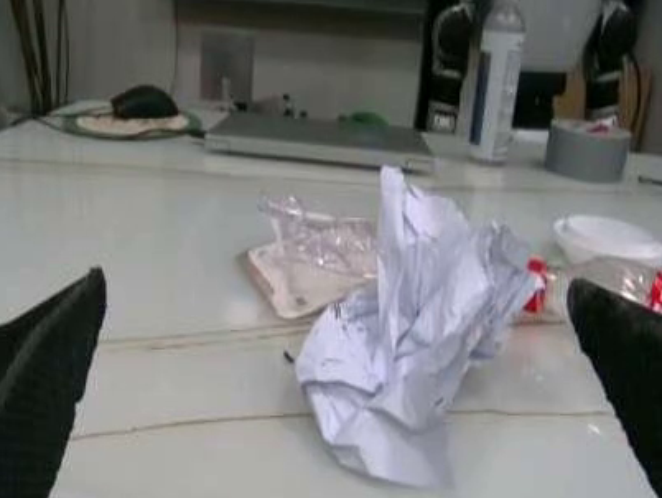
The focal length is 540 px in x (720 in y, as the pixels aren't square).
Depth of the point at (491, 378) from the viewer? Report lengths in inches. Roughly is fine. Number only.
14

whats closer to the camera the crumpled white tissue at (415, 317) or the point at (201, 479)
point at (201, 479)

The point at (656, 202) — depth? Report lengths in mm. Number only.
705

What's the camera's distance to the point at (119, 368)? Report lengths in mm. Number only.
319

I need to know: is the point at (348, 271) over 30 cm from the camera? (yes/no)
yes

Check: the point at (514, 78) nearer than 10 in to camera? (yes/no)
no

